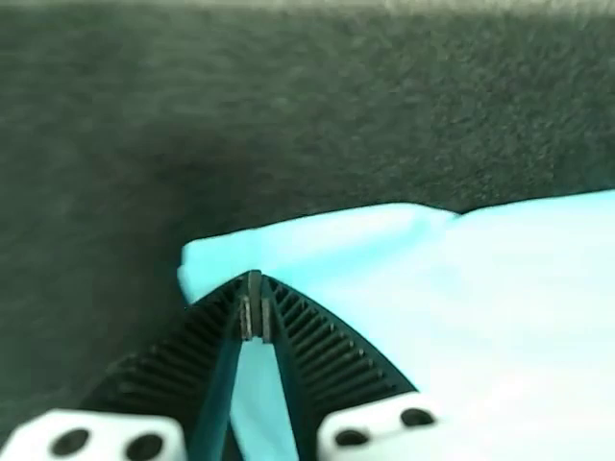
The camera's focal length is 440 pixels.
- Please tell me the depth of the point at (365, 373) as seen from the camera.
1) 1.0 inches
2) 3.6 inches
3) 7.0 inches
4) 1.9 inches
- 2
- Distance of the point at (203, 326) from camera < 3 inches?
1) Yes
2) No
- 2
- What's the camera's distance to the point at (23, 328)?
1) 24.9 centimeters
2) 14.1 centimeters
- 2
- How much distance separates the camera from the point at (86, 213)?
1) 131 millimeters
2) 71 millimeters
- 1
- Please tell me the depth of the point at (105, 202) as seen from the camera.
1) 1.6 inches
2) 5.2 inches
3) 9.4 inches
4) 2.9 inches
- 2
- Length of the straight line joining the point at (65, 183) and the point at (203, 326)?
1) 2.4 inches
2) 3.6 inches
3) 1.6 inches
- 1
